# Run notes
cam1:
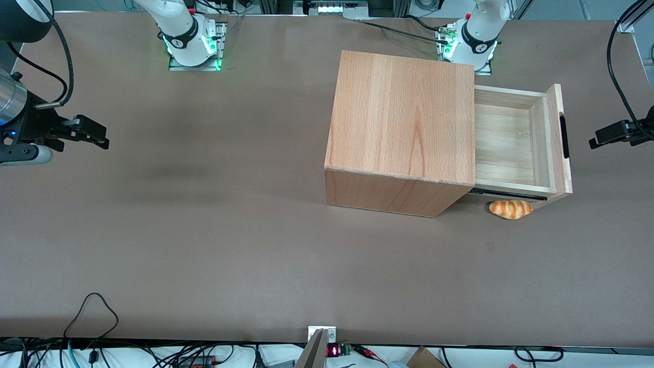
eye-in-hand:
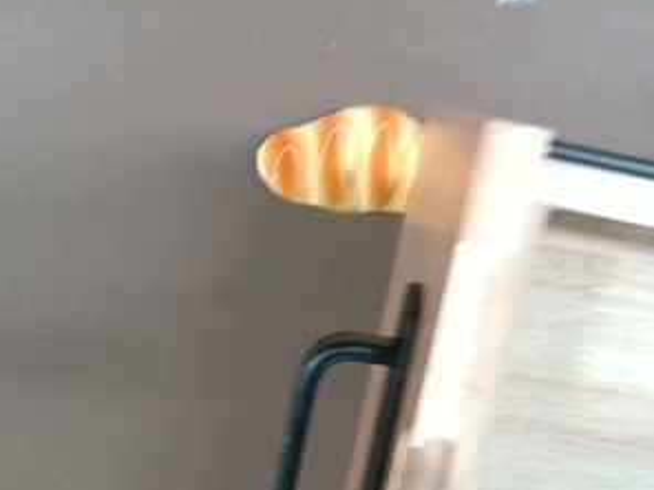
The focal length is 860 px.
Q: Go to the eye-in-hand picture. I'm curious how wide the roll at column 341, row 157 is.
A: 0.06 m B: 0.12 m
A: A
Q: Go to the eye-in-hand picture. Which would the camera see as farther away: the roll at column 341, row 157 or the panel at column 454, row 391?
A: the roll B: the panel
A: A
